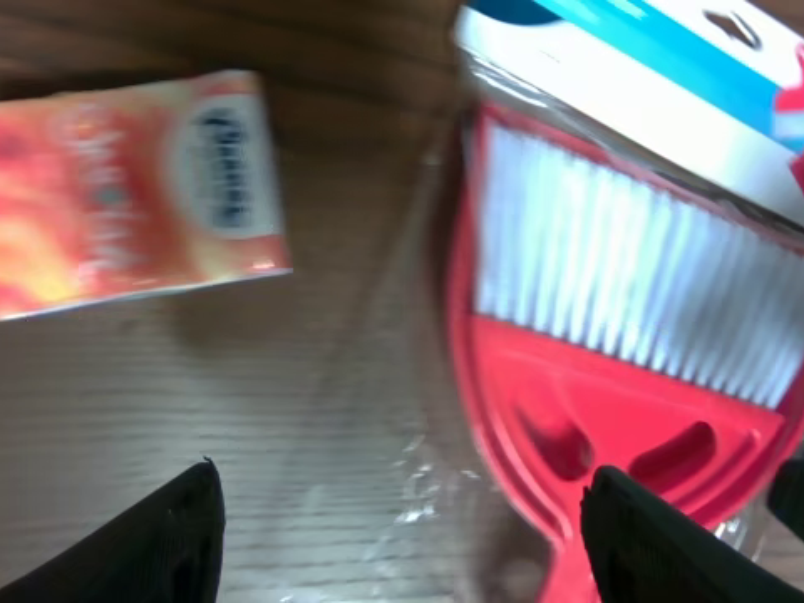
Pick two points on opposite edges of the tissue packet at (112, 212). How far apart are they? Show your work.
Physical size: about 5.0 cm
Edges: (93, 93), (127, 298)
Size in the image = sqrt((127 - 93)^2 + (298 - 93)^2) = 208 px
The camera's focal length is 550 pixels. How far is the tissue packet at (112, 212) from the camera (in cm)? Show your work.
Distance = focal length * physical size / size in the image = 550 * 5.0 / 208 = 13.2 cm
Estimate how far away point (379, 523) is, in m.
0.19
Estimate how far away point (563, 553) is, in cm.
18.1
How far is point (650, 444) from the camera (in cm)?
19.1
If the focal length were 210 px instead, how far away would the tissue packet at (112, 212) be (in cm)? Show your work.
Distance = focal length * physical size / size in the image = 210 * 5.0 / 208 = 5.0 cm
